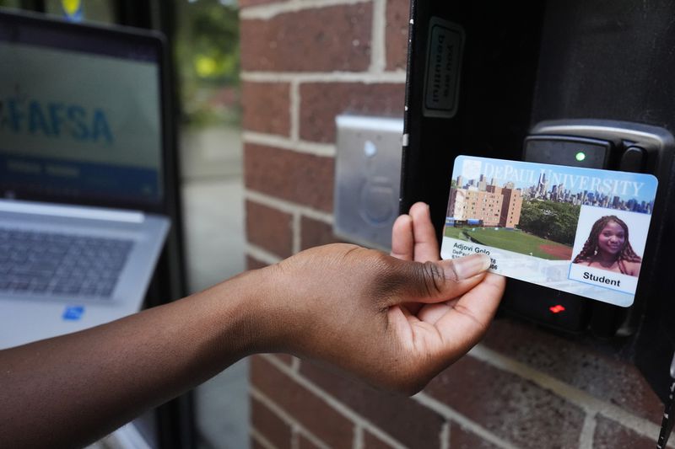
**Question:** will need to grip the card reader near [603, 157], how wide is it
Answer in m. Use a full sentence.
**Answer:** To fit around the card reader near [603, 157], the fingers should spread 0.070 m.

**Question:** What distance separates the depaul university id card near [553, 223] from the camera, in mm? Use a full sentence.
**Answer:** From the lens, the depaul university id card near [553, 223] is about 280 mm away.

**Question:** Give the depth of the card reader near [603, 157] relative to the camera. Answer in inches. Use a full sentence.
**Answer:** From the viewpoint of this photo, the card reader near [603, 157] is 11.3 in away.

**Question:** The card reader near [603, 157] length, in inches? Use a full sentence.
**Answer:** Measured along its longest side, the card reader near [603, 157] is about 3.9 in.

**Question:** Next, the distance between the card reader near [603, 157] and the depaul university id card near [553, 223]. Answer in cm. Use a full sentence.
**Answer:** The 3D distance between the card reader near [603, 157] and the depaul university id card near [553, 223] comes to 3.9 cm.

